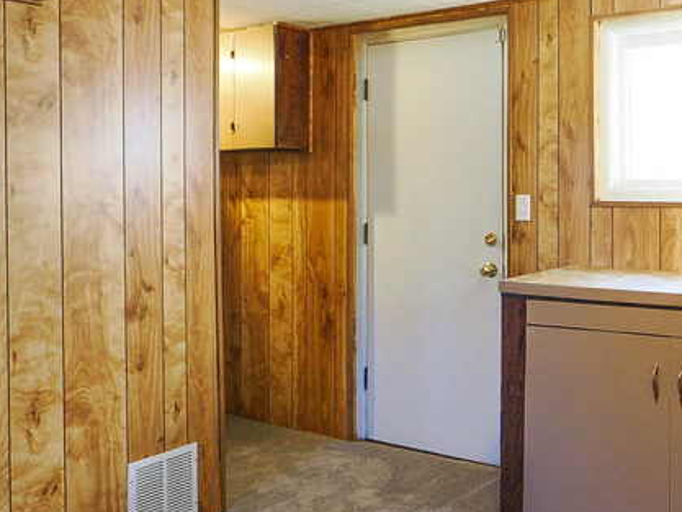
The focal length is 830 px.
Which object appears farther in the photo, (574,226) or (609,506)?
(574,226)

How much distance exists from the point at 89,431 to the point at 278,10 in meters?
2.13

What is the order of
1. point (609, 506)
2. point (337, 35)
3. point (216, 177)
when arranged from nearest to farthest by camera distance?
point (609, 506)
point (216, 177)
point (337, 35)

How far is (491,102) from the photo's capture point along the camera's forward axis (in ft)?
13.0

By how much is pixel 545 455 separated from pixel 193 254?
5.22 feet

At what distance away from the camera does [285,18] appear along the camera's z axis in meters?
4.40

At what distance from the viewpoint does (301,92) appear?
461 cm

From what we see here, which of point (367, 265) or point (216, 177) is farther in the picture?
point (367, 265)

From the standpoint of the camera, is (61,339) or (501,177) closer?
(61,339)

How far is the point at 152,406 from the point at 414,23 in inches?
85.3

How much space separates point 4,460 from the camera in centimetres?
300

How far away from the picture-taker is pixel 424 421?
4362mm

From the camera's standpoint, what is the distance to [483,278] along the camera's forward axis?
408 cm

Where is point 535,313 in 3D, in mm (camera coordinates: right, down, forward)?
(730, 212, 3036)

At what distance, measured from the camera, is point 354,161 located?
451 cm

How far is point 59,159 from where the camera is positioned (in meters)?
3.07

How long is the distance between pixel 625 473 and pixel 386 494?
126 centimetres

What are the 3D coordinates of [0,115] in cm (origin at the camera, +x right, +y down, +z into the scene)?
(-105, -46, 290)

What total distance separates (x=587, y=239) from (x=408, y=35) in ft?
4.78

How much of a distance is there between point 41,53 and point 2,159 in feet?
1.26

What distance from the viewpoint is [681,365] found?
2.65 meters

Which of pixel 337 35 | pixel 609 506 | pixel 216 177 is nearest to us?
pixel 609 506

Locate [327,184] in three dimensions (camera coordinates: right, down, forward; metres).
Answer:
(-0.05, -0.40, 4.63)
